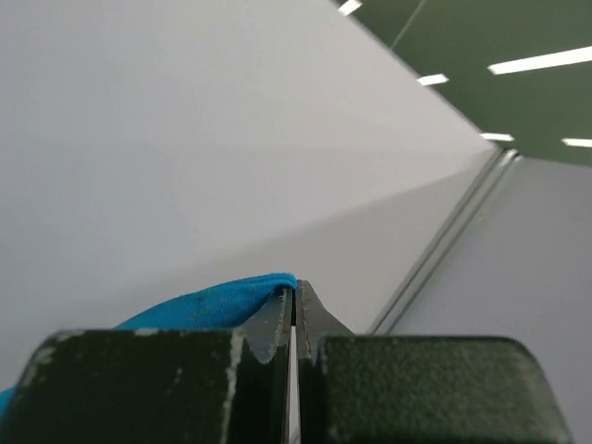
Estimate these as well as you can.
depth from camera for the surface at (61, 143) 0.399 m
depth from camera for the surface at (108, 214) 0.438 m
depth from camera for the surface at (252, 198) 0.476 m
